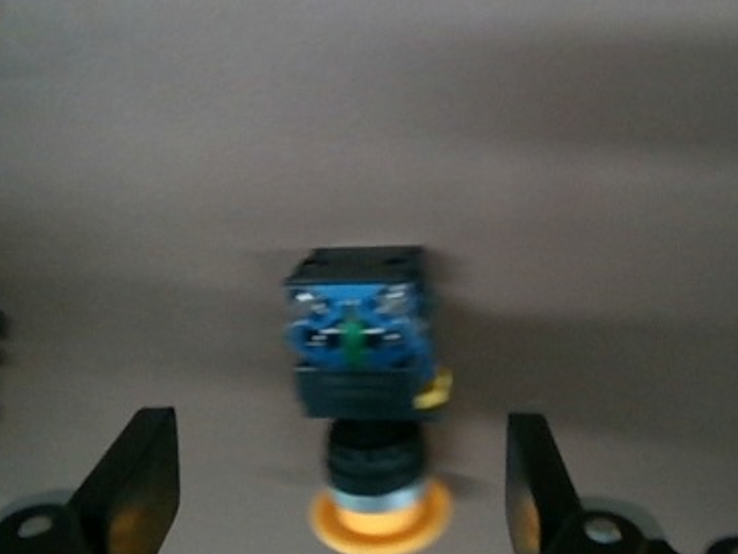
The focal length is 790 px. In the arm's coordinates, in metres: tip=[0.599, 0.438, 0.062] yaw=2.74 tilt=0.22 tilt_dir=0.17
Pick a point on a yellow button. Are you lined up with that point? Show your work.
Yellow button: at (360, 375)
Going straight down, the gripper lands at: (376, 371)
Gap right in the picture: about -0.004 m
Gap up in the picture: about -0.001 m
Picture right, in the arm's axes = (cos(yaw), sin(yaw)) = (cos(2.74), sin(2.74)) = (-0.920, 0.391)
Picture up, in the arm's axes = (-sin(yaw), cos(yaw)) = (-0.391, -0.920)
Move = gap right * picture right + gap up * picture up = -0.004 * (-0.920, 0.391) + (-0.001) * (-0.391, -0.920) = (0.004, -0.001) m
New position = tip + move = (0.599, 0.438) + (0.004, -0.001) = (0.603, 0.437) m
Distance to move = sqrt(0.004^2 + (-0.001)^2) = 0.004 m
Lined up (within 0.02 m)? 0.004 < 0.02, so yes
